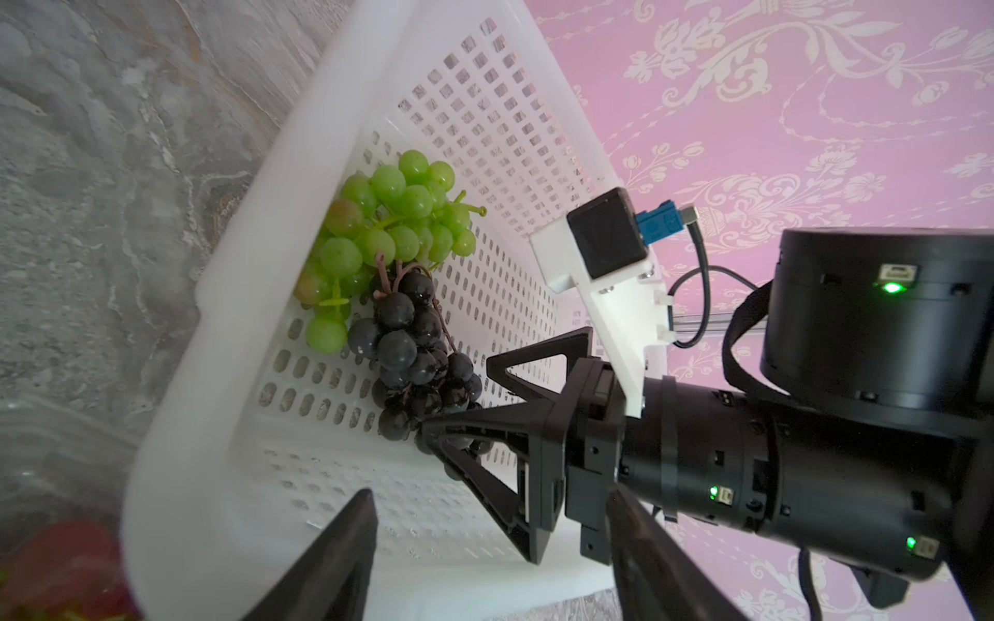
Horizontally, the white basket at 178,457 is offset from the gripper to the left.
